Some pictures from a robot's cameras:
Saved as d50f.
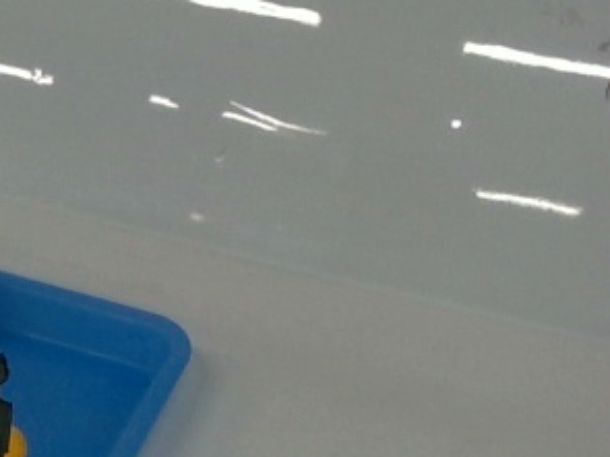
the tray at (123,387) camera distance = 21 inches
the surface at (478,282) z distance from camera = 27 inches
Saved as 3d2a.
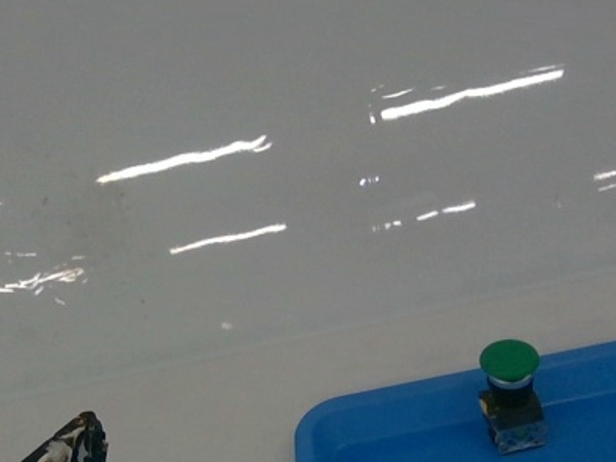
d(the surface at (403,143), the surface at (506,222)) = 5 inches
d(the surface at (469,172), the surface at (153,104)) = 12 inches
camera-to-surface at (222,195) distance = 25 inches
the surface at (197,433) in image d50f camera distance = 20 inches
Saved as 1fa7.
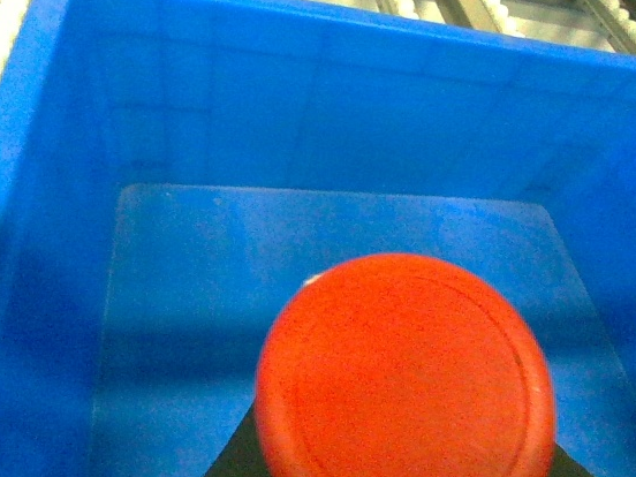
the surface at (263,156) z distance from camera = 14 inches
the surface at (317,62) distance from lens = 11 inches
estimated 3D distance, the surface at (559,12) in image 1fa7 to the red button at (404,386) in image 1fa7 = 45 inches
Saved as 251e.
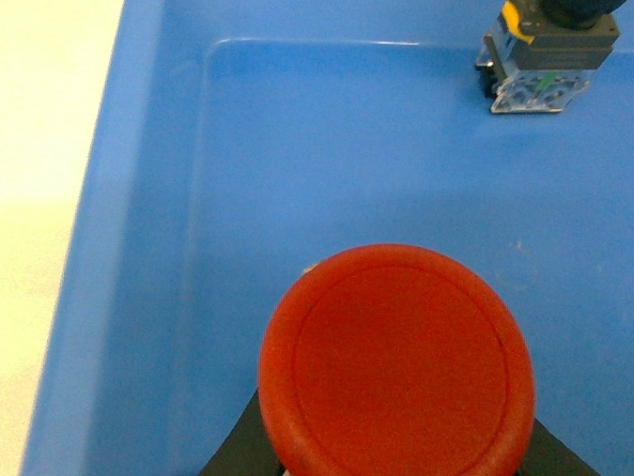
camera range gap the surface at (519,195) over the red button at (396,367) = 4 inches
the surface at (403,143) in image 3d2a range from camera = 24 inches
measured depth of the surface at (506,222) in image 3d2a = 25 inches
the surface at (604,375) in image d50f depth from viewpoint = 25 inches
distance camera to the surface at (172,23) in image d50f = 27 inches
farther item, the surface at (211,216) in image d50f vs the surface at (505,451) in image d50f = the surface at (211,216) in image d50f
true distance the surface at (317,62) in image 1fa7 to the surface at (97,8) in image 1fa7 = 5 inches
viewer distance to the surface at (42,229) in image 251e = 6 inches
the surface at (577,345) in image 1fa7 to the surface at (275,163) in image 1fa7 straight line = 12 inches
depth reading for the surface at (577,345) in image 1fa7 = 15 inches
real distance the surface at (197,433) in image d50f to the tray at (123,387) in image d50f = 2 inches
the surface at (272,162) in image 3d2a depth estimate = 25 inches
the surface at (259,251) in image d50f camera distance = 27 inches
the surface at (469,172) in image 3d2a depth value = 24 inches
